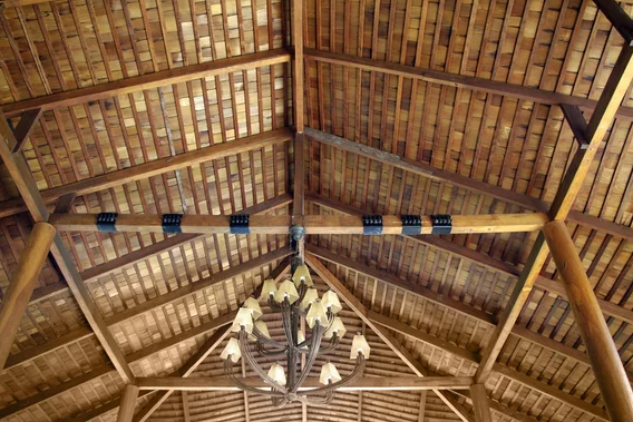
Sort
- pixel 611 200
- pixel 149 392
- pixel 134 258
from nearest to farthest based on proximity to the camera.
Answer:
1. pixel 611 200
2. pixel 134 258
3. pixel 149 392

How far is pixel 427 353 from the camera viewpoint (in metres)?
10.8

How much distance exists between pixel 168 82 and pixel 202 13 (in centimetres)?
91

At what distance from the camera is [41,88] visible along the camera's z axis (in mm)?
6690

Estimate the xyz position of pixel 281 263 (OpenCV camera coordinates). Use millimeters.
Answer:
(-638, 951, 10911)

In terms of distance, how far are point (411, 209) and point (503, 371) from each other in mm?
3163

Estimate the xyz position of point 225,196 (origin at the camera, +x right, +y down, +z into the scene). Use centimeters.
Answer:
(-138, -22, 914)

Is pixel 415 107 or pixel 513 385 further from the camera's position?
pixel 513 385

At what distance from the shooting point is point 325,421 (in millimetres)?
12674

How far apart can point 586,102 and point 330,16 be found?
3.17 meters

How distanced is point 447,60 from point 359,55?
3.88 ft

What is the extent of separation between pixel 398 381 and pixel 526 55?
5922 mm

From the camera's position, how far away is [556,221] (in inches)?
269

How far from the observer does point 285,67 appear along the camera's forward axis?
26.7 ft

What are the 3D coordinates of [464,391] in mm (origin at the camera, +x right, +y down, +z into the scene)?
(2527, 3089, 10306)

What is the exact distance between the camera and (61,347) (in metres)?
9.21

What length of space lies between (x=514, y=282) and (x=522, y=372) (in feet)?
6.42

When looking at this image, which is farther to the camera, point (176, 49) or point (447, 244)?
point (447, 244)

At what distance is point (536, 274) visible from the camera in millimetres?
7683

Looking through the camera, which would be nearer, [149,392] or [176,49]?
[176,49]

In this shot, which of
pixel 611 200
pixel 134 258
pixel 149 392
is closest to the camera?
pixel 611 200

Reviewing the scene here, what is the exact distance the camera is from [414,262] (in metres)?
9.61

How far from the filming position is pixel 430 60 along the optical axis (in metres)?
7.10
